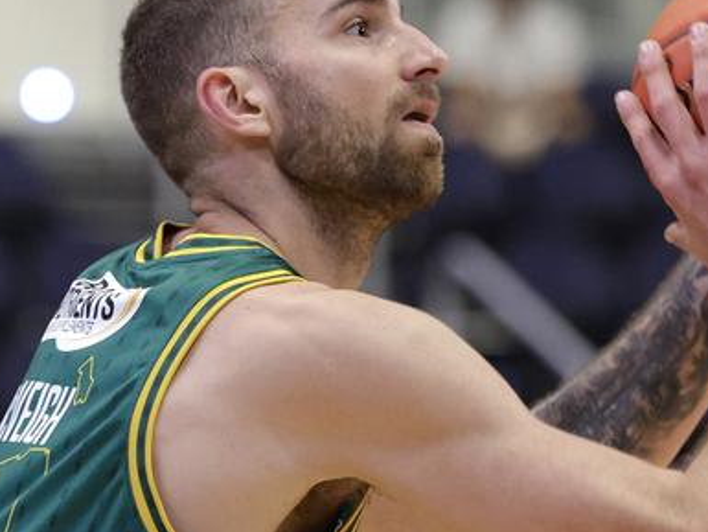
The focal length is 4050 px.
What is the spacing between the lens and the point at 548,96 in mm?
18297

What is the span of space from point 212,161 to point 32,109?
43.3ft

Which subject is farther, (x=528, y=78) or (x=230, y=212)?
(x=528, y=78)

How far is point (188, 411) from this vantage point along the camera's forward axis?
5125 mm

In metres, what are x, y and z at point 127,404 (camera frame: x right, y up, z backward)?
(-0.29, -0.18, -5.17)

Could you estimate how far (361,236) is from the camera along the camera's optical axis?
5824 mm

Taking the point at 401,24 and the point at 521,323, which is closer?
the point at 401,24

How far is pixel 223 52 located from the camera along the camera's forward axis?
18.9 ft

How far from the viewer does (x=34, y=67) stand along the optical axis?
19.0m

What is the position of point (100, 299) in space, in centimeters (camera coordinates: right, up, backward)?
(-35, -5, -559)

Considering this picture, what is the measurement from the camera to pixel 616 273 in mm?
17745

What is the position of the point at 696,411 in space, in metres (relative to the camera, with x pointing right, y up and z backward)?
(0.53, -0.23, -6.30)

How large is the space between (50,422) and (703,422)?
1499 mm

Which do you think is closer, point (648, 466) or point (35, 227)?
point (648, 466)

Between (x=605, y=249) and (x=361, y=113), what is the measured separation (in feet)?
40.5

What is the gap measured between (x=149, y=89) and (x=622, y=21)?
47.2ft

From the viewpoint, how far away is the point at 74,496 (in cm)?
516

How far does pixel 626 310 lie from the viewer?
17497 mm

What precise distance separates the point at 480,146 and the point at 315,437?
12.8 metres

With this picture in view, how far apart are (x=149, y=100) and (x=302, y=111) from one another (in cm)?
30

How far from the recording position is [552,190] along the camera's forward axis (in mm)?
17725
